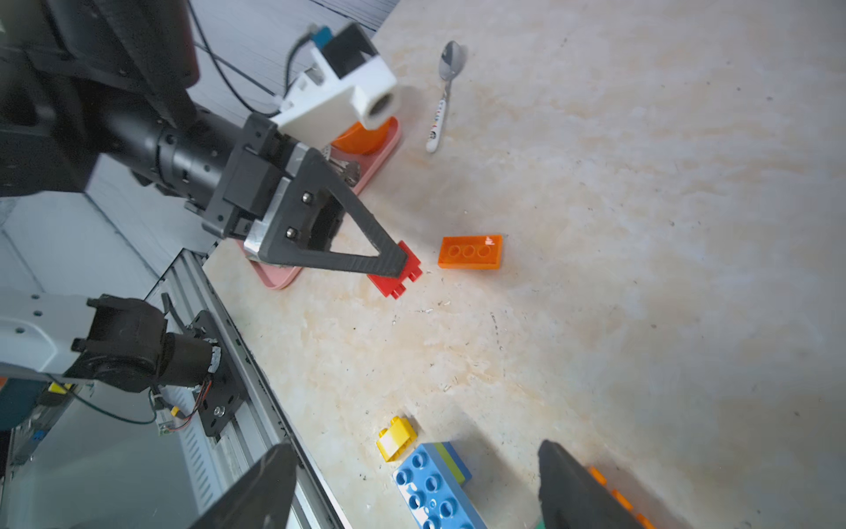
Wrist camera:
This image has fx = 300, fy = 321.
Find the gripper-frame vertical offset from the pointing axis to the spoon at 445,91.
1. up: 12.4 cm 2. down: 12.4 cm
1.
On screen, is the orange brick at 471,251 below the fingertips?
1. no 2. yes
1.
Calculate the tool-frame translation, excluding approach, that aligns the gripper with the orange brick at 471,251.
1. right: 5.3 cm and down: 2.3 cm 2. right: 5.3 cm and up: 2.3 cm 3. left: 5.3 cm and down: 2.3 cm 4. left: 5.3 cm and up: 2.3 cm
1.
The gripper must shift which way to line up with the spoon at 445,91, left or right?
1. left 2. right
2.
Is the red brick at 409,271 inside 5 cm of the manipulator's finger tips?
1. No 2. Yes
1.
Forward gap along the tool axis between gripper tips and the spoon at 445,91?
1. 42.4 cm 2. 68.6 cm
1.
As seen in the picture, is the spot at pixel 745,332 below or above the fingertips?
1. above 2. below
1.
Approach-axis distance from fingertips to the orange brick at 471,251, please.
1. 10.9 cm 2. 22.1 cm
2.
